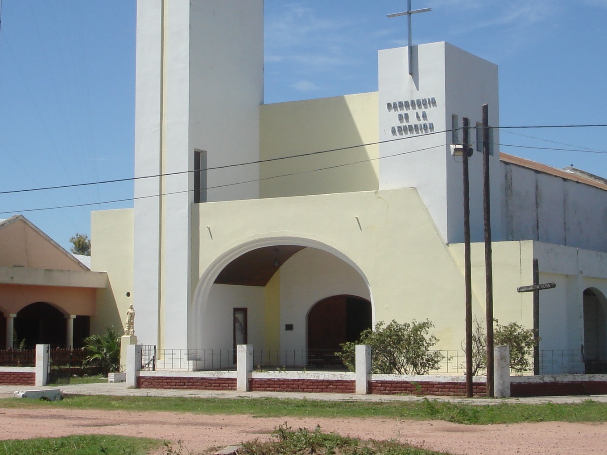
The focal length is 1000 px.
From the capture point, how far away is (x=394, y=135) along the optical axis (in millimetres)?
28323

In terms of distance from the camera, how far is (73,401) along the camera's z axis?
912 inches

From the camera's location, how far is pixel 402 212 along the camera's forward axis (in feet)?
86.8

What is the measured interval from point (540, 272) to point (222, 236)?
9.14 metres

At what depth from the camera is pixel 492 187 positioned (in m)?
29.1

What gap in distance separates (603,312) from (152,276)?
1370cm

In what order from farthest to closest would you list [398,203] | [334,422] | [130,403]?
[398,203]
[130,403]
[334,422]

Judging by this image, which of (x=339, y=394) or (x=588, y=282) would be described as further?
(x=588, y=282)

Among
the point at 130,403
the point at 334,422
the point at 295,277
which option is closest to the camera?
the point at 334,422

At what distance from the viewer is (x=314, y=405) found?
2096 centimetres

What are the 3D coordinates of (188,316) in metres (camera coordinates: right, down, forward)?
(-3.33, 2.56, 29.14)

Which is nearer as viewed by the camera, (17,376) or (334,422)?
(334,422)

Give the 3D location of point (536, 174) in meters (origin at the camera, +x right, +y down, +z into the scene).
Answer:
(7.61, -1.75, 32.45)

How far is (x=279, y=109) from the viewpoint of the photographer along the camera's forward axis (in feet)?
107

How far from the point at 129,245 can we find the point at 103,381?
5557mm

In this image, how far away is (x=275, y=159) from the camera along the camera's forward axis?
3263 cm

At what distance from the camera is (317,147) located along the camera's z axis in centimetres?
3190

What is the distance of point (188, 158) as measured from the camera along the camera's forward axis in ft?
96.5

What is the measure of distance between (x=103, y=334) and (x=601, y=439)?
67.8 ft

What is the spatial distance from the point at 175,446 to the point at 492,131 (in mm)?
17723

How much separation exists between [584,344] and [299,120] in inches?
442

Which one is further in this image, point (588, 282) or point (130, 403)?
point (588, 282)

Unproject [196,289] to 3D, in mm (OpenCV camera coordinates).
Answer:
(-3109, 1809, 29356)
